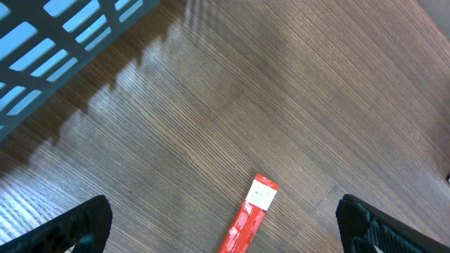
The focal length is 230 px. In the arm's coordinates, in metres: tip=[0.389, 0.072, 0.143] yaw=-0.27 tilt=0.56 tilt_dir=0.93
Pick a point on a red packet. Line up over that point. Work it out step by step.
Red packet: at (263, 190)
Spot straight below the gripper: (192, 166)
Error right in the picture ≈ 0.079 m
Error up in the picture ≈ -0.027 m
Picture right, in the arm's axes = (cos(yaw), sin(yaw)) = (cos(-0.27), sin(-0.27)) = (0.964, -0.267)
Picture up, in the arm's axes = (-sin(yaw), cos(yaw)) = (0.267, 0.964)
Move = error right × picture right + error up × picture up = 0.079 × (0.964, -0.267) + (-0.027) × (0.267, 0.964) = (0.069, -0.047) m
New position = tip + move = (0.389, 0.072) + (0.069, -0.047) = (0.458, 0.025) m
Distance to move = √(0.069² + (-0.047)²) = 0.083 m
Lined up to begin with (within 0.02 m)? 0.083 ≥ 0.02, so no
